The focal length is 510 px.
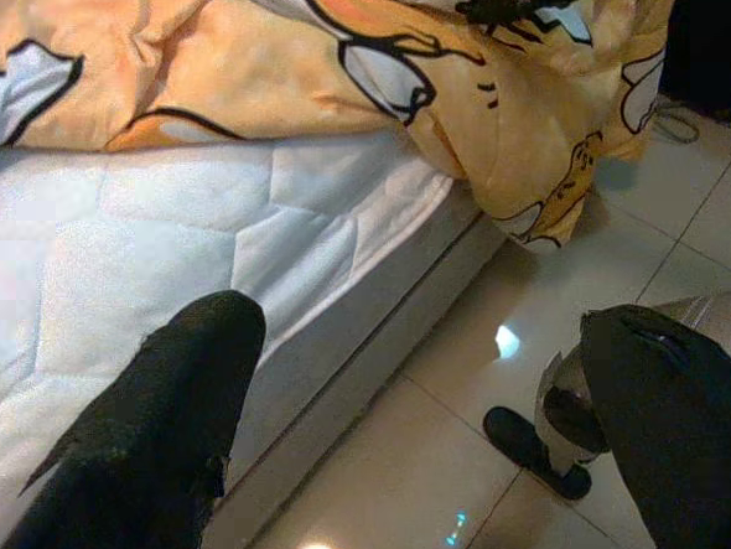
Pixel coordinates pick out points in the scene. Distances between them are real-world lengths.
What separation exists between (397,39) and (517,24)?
99 mm

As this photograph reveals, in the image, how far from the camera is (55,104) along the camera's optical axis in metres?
0.339

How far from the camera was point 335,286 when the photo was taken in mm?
435

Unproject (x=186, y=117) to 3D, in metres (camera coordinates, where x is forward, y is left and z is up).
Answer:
(0.339, 0.119, 0.104)

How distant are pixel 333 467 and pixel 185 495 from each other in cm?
80.3

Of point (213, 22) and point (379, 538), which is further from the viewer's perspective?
point (379, 538)

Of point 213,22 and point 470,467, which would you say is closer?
point 213,22

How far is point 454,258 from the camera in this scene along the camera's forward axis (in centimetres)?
69.1

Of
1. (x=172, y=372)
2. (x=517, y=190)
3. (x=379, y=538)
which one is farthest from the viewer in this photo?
(x=379, y=538)

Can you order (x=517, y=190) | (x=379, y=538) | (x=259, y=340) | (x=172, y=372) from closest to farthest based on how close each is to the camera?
1. (x=172, y=372)
2. (x=259, y=340)
3. (x=517, y=190)
4. (x=379, y=538)

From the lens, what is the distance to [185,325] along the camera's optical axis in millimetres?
82

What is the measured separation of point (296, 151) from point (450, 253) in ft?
1.121

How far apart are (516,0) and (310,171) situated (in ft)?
0.632

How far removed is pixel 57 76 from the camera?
347 millimetres

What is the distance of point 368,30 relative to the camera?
360 mm

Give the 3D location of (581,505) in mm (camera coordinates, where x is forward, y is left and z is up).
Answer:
(757, -329, -351)

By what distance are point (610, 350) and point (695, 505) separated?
30mm

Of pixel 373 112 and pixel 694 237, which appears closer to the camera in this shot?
pixel 373 112

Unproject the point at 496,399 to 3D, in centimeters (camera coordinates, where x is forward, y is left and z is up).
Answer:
(83.6, -21.7, -20.9)

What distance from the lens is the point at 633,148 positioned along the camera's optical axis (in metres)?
0.849

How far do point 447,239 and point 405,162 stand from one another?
0.660 feet

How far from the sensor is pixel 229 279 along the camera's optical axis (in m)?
0.366

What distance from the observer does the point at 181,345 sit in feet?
0.247
